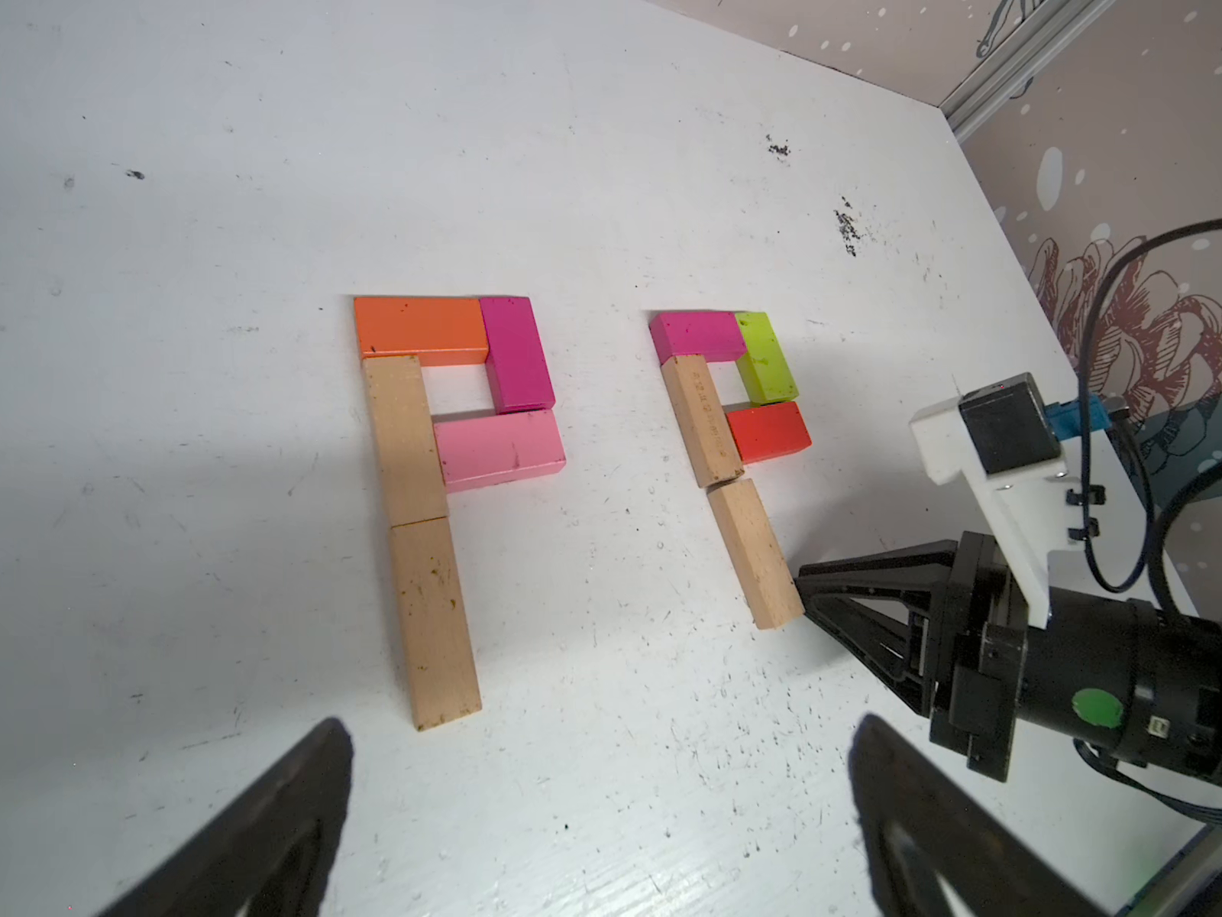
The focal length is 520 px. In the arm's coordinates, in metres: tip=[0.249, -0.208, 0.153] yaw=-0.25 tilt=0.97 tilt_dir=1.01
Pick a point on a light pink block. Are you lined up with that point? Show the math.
Light pink block: at (499, 447)
Going straight down, the gripper lands at: (462, 722)
Offset right in the image: about 0.004 m
Offset up in the image: about 0.110 m
Image right, in the arm's axes = (cos(yaw), sin(yaw)) = (cos(-0.25), sin(-0.25)) = (0.969, -0.247)
Image up, in the arm's axes = (-sin(yaw), cos(yaw)) = (0.247, 0.969)
Move = offset right * image right + offset up * image up = 0.004 * (0.969, -0.247) + 0.110 * (0.247, 0.969) = (0.031, 0.106) m
Goal = tip + move = (0.249, -0.208) + (0.031, 0.106) = (0.280, -0.102) m
Distance to move = sqrt(0.031^2 + 0.106^2) = 0.110 m
Lined up (within 0.02 m)? 0.110 >= 0.02, so no
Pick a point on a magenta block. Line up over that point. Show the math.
Magenta block: at (515, 351)
Going straight down, the gripper lands at: (462, 722)
Offset right in the image: about 0.007 m
Offset up in the image: about 0.161 m
Image right, in the arm's axes = (cos(yaw), sin(yaw)) = (cos(-0.25), sin(-0.25)) = (0.969, -0.247)
Image up, in the arm's axes = (-sin(yaw), cos(yaw)) = (0.247, 0.969)
Move = offset right * image right + offset up * image up = 0.007 * (0.969, -0.247) + 0.161 * (0.247, 0.969) = (0.047, 0.154) m
Goal = tip + move = (0.249, -0.208) + (0.047, 0.154) = (0.296, -0.054) m
Distance to move = sqrt(0.047^2 + 0.154^2) = 0.161 m
Lined up before the move (within 0.02 m)? 0.161 >= 0.02, so no
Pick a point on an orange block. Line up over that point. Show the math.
Orange block: at (419, 325)
Going straight down, the gripper lands at: (462, 722)
Offset right in the image: about -0.041 m
Offset up in the image: about 0.163 m
Image right, in the arm's axes = (cos(yaw), sin(yaw)) = (cos(-0.25), sin(-0.25)) = (0.969, -0.247)
Image up, in the arm's axes = (-sin(yaw), cos(yaw)) = (0.247, 0.969)
Move = offset right * image right + offset up * image up = -0.041 * (0.969, -0.247) + 0.163 * (0.247, 0.969) = (0.001, 0.168) m
Goal = tip + move = (0.249, -0.208) + (0.001, 0.168) = (0.250, -0.040) m
Distance to move = sqrt(0.001^2 + 0.168^2) = 0.168 m
Lined up before the move (within 0.02 m)? 0.168 >= 0.02, so no
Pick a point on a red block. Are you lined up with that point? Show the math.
Red block: at (769, 428)
Going straight down, the gripper lands at: (462, 722)
Offset right in the image: about 0.170 m
Offset up in the image: about 0.153 m
Image right, in the arm's axes = (cos(yaw), sin(yaw)) = (cos(-0.25), sin(-0.25)) = (0.969, -0.247)
Image up, in the arm's axes = (-sin(yaw), cos(yaw)) = (0.247, 0.969)
Move = offset right * image right + offset up * image up = 0.170 * (0.969, -0.247) + 0.153 * (0.247, 0.969) = (0.203, 0.106) m
Goal = tip + move = (0.249, -0.208) + (0.203, 0.106) = (0.452, -0.102) m
Distance to move = sqrt(0.203^2 + 0.106^2) = 0.229 m
Lined up (within 0.02 m)? 0.229 >= 0.02, so no
